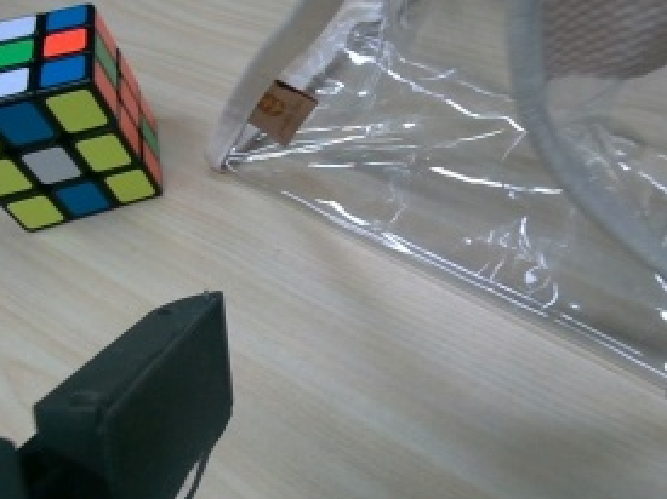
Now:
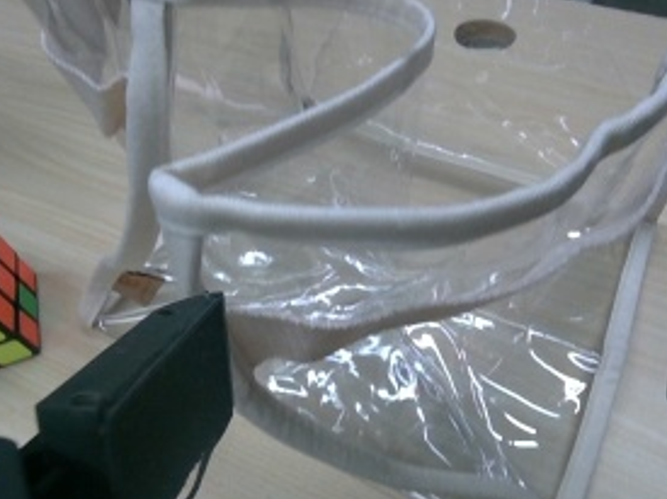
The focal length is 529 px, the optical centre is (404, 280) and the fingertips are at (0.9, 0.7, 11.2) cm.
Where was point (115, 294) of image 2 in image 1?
[251, 127]
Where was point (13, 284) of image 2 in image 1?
[136, 111]
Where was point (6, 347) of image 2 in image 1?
[129, 177]
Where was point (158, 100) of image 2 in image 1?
out of view
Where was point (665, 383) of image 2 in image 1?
out of view
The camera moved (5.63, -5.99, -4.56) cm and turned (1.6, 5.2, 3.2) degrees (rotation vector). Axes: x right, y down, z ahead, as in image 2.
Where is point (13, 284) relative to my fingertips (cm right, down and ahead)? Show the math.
Match in image 1: (136, 111)
Lens distortion: small
Corrected for the turn = (136, 111) rotated by (-1.6, -5.2, -3.2) degrees = (66, 136)
Parallax in y = 136 - 284 = -148 px
Pixels from centre = 136 - 280 = -144 px
Depth = (focal length * move down - pixels from centre * move ahead) / parallax = (529 * (-5.99) - (-144) * (-4.56)) / (-148) = (-3168.71 - 656.64) / (-148) = -3825.35 / (-148) = 25.8 cm
Right of the camera: about -19.2 cm
Down from the camera: about 0.2 cm
From the fingertips = (right, down, depth) - fingertips = (-19.2, 0.2, 25.8) - (0.9, 0.7, 11.2) = (-20.1, -0.5, 14.6) cm
Is that point where the fingertips would close? no
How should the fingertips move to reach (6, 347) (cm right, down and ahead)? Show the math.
Match in image 1: (129, 177)
Lens distortion: small
Corrected for the turn = (129, 177) rotated by (-1.6, -5.2, -3.2) degrees = (61, 205)
Parallax in y = 205 - 347 = -142 px
Pixels from centre = 205 - 280 = -75 px
Depth = (focal length * move down - pixels from centre * move ahead) / parallax = (529 * (-5.99) - (-75) * (-4.56)) / (-142) = (-3168.71 - 342) / (-142) = -3510.71 / (-142) = 24.7 cm
Right of the camera: about -18.8 cm
Down from the camera: about 3.2 cm
From the fingertips = (right, down, depth) - fingertips = (-18.8, 3.2, 24.7) - (0.9, 0.7, 11.2) = (-19.7, 2.5, 13.5) cm
Is that point where the fingertips would close? no
